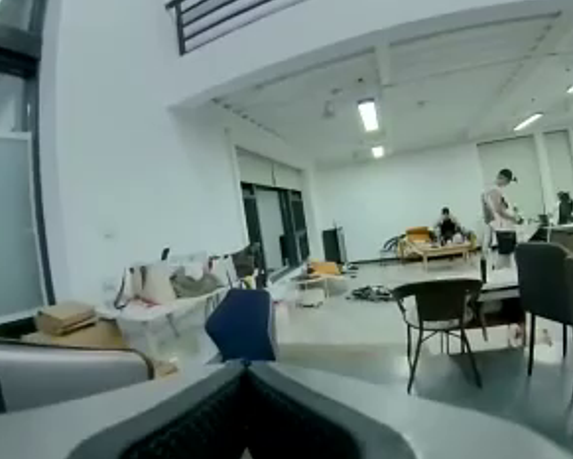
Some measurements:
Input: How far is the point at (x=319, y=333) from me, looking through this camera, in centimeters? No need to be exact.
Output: I'd say 356 centimeters.
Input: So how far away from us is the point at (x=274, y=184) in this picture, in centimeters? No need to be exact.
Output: I'd estimate 592 centimeters.
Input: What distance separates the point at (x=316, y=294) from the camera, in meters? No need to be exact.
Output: Depth: 5.27 meters.
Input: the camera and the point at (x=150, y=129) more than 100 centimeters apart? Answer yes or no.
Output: yes
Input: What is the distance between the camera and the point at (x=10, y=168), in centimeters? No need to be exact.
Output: The depth is 156 centimeters.
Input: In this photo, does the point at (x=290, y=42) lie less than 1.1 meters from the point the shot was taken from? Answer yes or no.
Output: no
